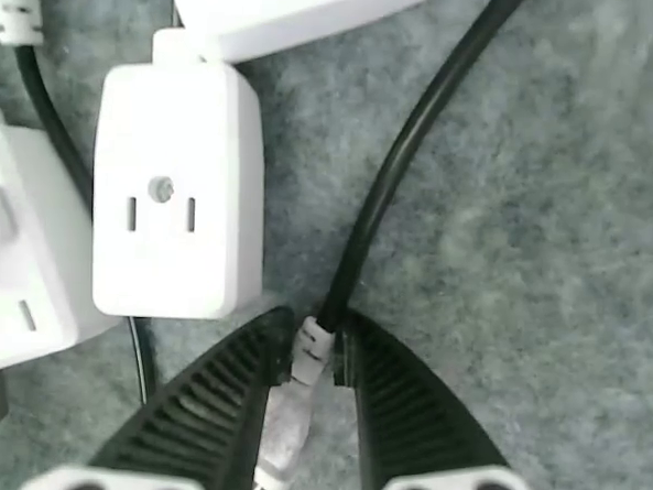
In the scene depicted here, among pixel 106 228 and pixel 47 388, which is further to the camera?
pixel 47 388

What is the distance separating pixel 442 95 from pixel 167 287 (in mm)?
68

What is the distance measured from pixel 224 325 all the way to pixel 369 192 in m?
0.050

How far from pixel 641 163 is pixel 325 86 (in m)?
0.067

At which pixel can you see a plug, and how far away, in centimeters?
[291, 415], 12.0 centimeters

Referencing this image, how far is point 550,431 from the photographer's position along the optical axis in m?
0.118

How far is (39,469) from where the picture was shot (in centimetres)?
14.3

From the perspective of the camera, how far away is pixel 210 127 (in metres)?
0.095

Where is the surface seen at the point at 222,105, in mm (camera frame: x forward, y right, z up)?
(95, -20, 26)

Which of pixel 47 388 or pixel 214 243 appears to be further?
pixel 47 388

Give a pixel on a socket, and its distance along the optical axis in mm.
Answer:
(177,207), 97 mm

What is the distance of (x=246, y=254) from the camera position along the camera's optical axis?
10.1cm

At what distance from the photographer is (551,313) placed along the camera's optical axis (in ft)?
0.365

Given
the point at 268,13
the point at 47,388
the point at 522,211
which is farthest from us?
the point at 47,388

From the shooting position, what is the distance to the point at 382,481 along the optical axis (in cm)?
7.9

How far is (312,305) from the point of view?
120 millimetres

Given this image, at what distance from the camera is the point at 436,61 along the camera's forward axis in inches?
4.03

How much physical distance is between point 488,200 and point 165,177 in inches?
2.66

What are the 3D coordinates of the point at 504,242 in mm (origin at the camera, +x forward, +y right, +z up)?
(109, 40, 0)
